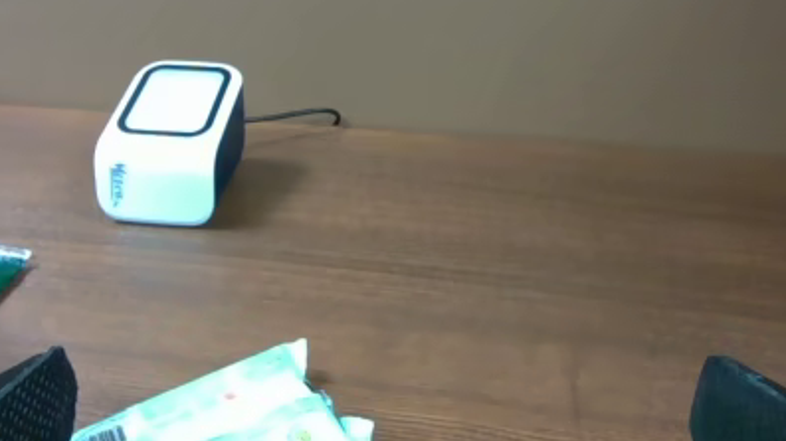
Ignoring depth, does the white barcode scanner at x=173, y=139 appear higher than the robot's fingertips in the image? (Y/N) Y.
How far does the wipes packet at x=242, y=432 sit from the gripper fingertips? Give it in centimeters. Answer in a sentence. The straight-line distance between the gripper tips and the wipes packet at x=242, y=432 is 19.9 cm.
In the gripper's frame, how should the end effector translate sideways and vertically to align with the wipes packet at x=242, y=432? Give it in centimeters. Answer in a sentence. To center the wipes packet at x=242, y=432 on the tool axis, the gripper moves 6.0 cm to the left and 14.6 cm down.
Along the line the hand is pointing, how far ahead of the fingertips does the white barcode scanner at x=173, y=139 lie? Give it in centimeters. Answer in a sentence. Along where the gripper points, the separation between its tips and the white barcode scanner at x=173, y=139 is 34.4 cm.
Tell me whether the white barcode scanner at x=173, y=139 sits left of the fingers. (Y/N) Y
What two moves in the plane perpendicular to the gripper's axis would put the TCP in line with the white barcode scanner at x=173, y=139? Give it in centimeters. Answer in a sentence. The sideways and vertical offset from the gripper's axis to the white barcode scanner at x=173, y=139 is 15.2 cm to the left and 11.1 cm down.
